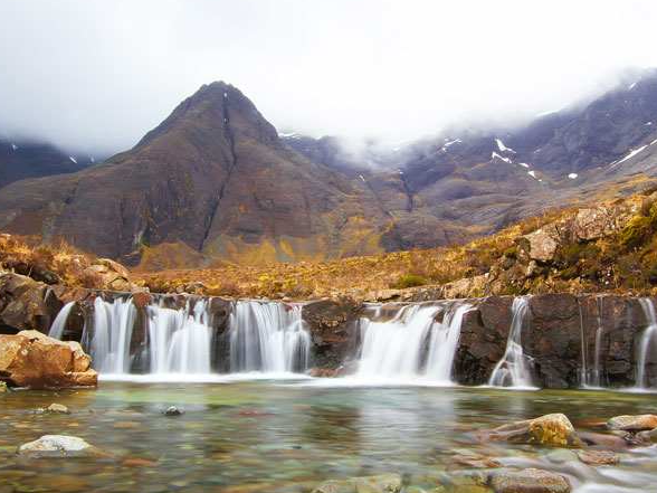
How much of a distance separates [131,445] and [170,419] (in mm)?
2410

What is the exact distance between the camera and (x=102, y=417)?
30.4ft

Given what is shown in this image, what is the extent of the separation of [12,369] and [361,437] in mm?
10409

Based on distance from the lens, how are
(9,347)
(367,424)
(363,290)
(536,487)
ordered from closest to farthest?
(536,487)
(367,424)
(9,347)
(363,290)

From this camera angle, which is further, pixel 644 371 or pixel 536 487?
pixel 644 371

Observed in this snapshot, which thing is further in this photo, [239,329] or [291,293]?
[291,293]

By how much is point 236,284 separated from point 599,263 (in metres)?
27.4

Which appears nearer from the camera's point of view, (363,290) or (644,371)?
(644,371)

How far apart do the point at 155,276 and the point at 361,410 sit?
123 ft

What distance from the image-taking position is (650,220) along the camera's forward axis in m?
17.8

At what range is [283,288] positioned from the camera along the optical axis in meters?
36.3

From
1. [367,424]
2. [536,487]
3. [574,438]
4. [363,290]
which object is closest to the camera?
[536,487]

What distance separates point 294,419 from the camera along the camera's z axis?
9806mm

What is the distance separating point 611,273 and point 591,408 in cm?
905

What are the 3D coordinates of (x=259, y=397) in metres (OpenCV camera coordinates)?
(-2.04, 4.53, 13.39)

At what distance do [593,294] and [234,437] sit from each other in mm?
13823

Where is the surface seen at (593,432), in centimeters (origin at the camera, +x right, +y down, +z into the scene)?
(481, 337, 772)

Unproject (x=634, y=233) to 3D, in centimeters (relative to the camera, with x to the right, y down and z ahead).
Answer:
(1277, -55, 1782)

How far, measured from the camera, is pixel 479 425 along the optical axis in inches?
351

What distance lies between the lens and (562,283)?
1882cm

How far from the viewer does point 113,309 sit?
1906 centimetres

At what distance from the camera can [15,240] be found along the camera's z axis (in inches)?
795

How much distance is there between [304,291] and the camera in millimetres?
34787
